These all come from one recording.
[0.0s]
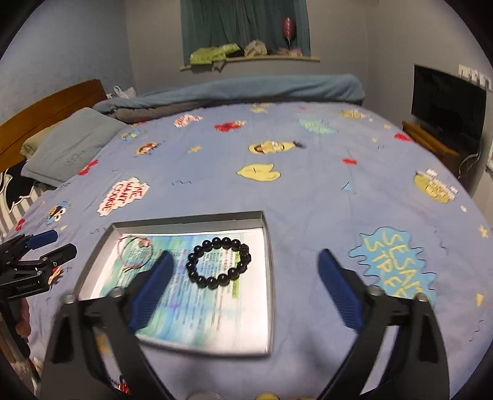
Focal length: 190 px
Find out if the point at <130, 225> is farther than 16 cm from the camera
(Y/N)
Y
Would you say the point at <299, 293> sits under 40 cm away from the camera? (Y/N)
Y
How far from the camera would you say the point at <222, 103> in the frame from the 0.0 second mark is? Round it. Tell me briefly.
Roughly 101 cm from the viewpoint.
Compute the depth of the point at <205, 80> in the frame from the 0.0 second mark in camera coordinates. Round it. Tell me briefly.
The point at <205, 80> in the frame from the 0.0 second mark sits about 185 cm away.
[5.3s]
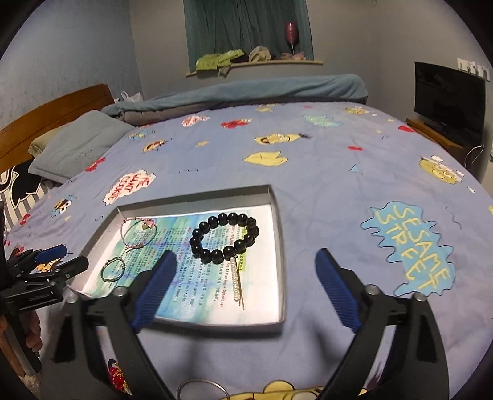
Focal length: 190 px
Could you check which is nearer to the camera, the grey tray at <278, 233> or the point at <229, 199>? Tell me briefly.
The grey tray at <278, 233>, it seems.
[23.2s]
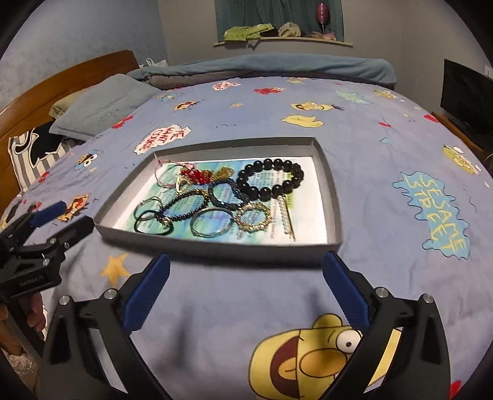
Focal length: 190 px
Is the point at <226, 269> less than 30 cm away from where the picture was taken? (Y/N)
Y
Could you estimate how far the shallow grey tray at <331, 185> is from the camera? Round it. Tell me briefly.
18 cm, roughly.
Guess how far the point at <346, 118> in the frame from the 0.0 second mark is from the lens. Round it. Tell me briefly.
I'd estimate 67 cm.
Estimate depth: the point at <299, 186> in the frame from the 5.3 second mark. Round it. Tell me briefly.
The depth is 31 cm.
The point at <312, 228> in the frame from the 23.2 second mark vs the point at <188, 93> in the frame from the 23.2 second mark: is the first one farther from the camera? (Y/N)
N
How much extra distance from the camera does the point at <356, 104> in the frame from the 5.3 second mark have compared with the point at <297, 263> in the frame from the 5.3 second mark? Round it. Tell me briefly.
62 cm.
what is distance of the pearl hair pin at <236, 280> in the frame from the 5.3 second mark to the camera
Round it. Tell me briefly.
Depth: 19 cm.
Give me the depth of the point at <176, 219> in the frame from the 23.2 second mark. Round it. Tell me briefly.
Maybe 22 cm.
